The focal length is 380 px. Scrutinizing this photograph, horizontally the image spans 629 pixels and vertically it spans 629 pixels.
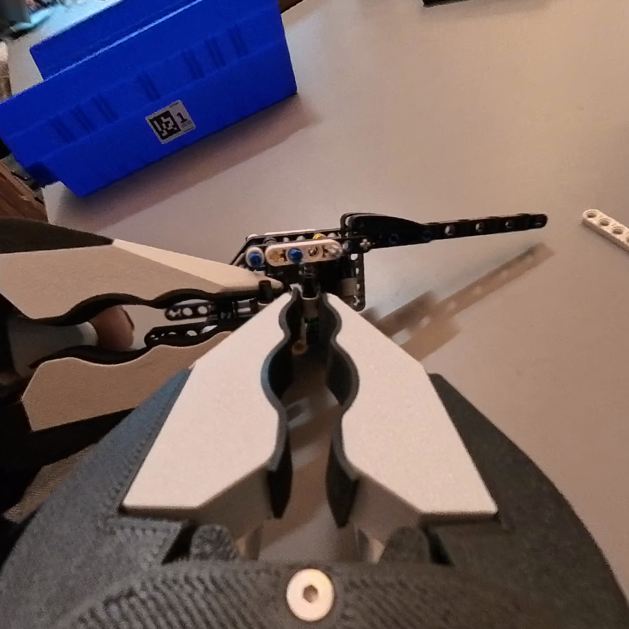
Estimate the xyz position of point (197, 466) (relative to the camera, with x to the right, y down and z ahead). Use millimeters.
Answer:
(-22, 28, 70)

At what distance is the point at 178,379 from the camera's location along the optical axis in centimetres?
9.1

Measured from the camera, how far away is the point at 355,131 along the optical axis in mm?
333

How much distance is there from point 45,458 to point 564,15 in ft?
1.590

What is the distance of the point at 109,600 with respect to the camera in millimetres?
48

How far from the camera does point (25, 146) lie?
0.368 meters

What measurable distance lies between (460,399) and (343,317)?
4.3 centimetres

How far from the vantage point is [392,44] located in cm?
41.5

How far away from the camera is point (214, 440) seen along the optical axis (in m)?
0.075

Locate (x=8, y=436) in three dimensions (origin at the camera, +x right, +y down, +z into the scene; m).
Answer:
(-0.112, 0.045, 0.138)

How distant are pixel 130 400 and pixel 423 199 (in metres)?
0.210

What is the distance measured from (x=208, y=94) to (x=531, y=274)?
34.7cm

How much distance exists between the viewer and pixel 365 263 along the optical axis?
0.778 feet

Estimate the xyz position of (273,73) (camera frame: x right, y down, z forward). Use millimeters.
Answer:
(-39, -237, 392)

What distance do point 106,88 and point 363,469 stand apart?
0.416 m

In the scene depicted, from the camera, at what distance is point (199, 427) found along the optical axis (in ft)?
0.255

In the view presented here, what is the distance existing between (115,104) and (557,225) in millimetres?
383

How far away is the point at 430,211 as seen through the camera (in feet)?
0.811
